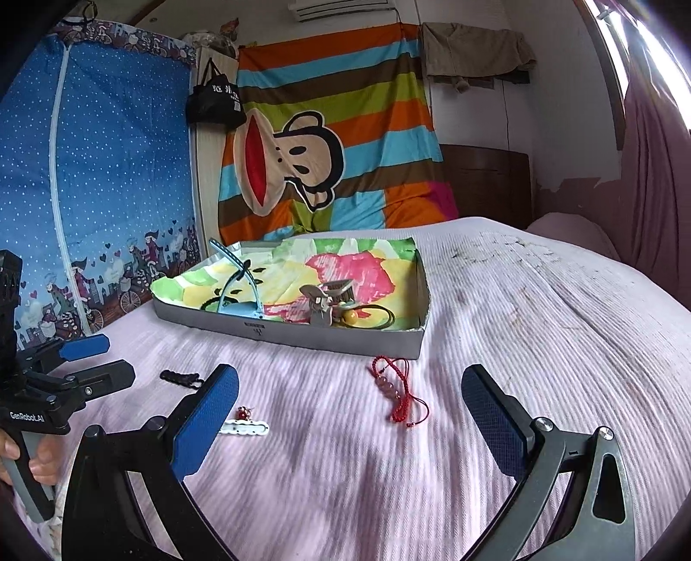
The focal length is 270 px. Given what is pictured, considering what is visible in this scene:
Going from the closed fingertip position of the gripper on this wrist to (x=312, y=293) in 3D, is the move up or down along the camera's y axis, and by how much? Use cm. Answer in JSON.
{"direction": "up", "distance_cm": 3.4}

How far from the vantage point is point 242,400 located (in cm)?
20.0

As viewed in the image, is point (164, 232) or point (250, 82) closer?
point (164, 232)

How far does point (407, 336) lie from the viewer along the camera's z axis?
0.224 metres

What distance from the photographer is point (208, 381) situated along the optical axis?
0.296 ft

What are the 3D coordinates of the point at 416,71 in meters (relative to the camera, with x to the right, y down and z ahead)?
(0.451, -1.437, 1.247)

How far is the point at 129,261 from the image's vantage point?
737mm

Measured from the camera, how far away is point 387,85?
1.285 m

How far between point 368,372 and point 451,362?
7.3 centimetres

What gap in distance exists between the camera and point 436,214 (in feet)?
4.101

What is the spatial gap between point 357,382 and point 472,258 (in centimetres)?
29.5

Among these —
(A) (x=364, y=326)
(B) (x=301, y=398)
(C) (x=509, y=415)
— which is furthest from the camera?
(A) (x=364, y=326)

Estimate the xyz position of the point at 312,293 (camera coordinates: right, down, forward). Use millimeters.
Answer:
(-37, 3, 282)

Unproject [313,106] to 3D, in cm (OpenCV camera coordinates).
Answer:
(-21.4, -116.8, 137.4)

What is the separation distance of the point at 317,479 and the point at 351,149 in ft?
5.222

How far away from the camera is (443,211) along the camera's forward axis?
1281 mm

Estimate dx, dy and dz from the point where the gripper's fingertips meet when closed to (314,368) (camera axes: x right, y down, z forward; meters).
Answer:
(-0.030, 0.032, 0.097)

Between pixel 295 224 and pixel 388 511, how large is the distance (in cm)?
134.7

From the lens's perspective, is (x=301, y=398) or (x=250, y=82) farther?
(x=250, y=82)

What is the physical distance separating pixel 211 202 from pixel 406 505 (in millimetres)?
1560

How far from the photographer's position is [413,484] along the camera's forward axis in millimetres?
123

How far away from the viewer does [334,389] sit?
0.668 feet

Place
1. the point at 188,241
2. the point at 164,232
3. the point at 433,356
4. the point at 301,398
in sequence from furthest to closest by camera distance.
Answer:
1. the point at 188,241
2. the point at 164,232
3. the point at 433,356
4. the point at 301,398

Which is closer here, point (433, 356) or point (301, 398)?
point (301, 398)

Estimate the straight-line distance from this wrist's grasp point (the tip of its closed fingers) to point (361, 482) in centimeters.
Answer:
8.2

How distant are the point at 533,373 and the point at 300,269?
1.192 ft

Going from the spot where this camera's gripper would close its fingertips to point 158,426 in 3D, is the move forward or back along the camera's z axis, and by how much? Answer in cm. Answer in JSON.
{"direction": "back", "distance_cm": 7.0}
